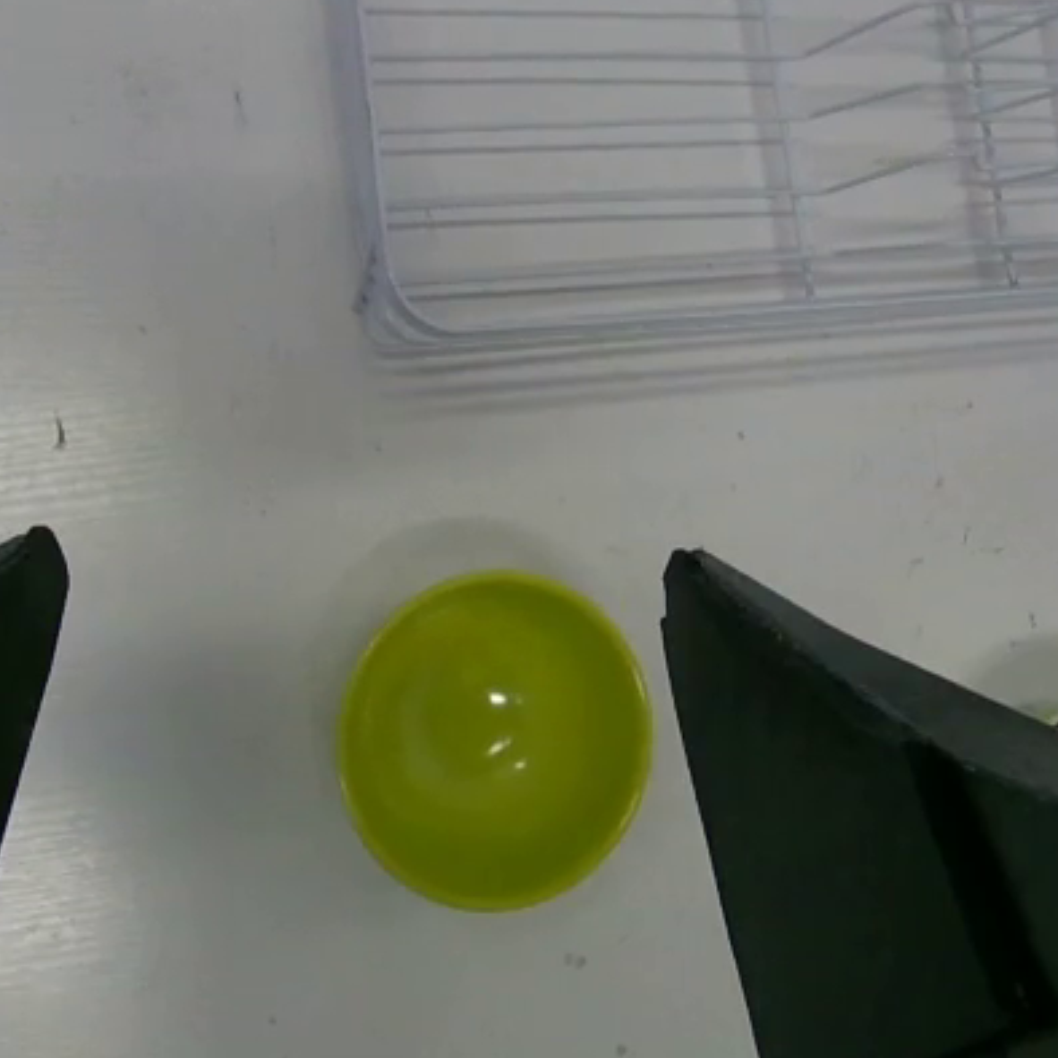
Find the true width of the lime bowl.
1: 5.3cm 2: 10.9cm
2
